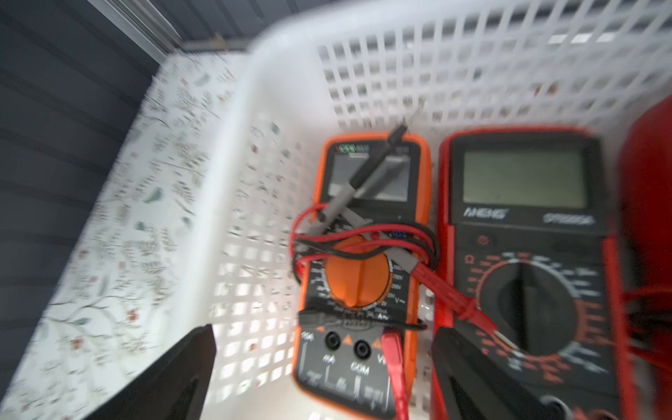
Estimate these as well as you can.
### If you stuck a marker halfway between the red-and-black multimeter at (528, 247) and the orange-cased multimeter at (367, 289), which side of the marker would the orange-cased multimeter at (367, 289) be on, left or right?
left

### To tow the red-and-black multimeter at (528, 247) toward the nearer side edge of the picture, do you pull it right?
yes

